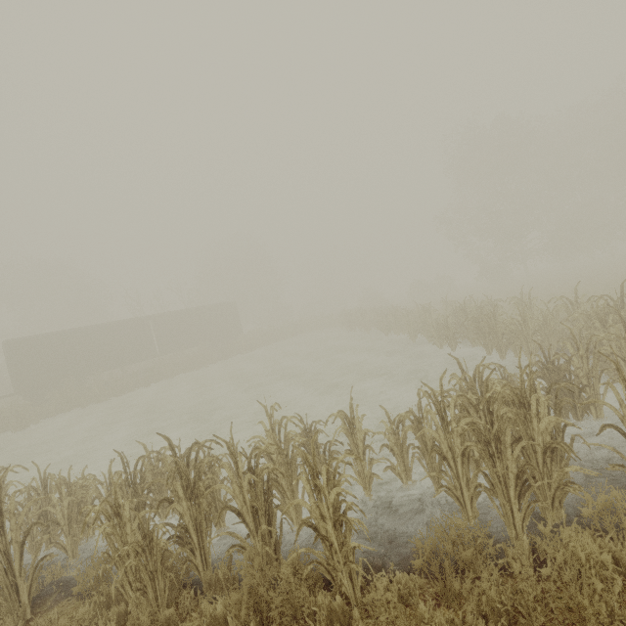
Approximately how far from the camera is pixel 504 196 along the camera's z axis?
3017 cm

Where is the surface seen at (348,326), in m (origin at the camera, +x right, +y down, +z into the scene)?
(3.30, 1.22, 28.89)

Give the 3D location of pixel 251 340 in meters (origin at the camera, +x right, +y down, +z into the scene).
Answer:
(-6.19, 2.82, 31.67)

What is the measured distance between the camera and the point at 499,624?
2.72 metres

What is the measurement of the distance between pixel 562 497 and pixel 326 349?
19.2m

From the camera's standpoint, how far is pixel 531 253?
33.0 m

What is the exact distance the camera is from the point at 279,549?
420 cm

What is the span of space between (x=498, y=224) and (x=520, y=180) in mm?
7952

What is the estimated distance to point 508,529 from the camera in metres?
3.75

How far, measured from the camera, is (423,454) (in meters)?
4.91

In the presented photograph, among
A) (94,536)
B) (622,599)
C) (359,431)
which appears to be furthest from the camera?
(94,536)

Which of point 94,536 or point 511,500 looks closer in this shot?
point 511,500

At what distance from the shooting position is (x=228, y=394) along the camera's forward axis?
1706 cm

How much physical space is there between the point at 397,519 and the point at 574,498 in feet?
7.81

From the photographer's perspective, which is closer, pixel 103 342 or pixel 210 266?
pixel 103 342

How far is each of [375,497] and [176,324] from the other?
28.0 m

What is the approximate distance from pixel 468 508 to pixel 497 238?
31.3 meters

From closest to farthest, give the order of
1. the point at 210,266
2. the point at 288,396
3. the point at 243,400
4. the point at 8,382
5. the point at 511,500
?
the point at 511,500 → the point at 288,396 → the point at 243,400 → the point at 8,382 → the point at 210,266

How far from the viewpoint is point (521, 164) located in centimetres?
3120

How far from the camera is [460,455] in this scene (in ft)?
13.5

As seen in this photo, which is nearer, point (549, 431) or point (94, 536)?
point (549, 431)

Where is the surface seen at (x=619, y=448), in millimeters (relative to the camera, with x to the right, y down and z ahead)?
(4914, 2171, 5016)
